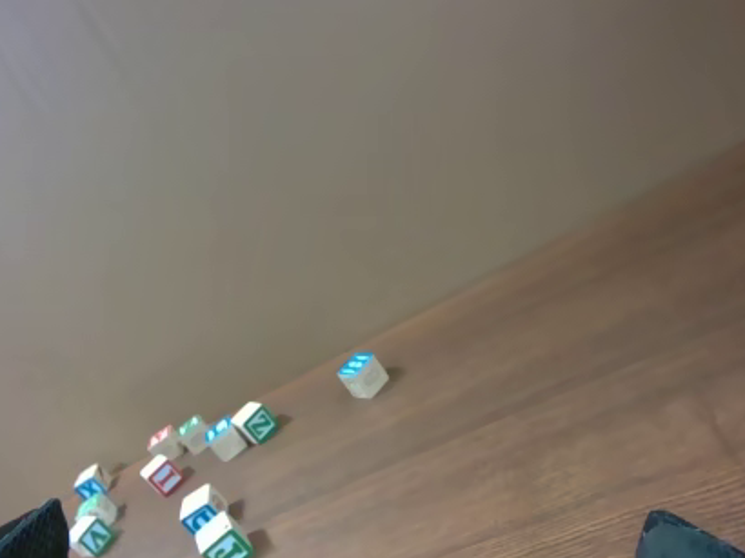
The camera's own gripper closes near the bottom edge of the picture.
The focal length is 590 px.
Input: How far does the arm still need to advance before the fingertips are even with the pale block at x=202, y=504?
Output: 313 millimetres
Input: Euclidean distance, fingertips → the pale cube at x=364, y=377?
Output: 444 millimetres
Input: What's the lateral misalignment of the pale block at x=202, y=504 relative to the jaws?
Output: left 128 millimetres
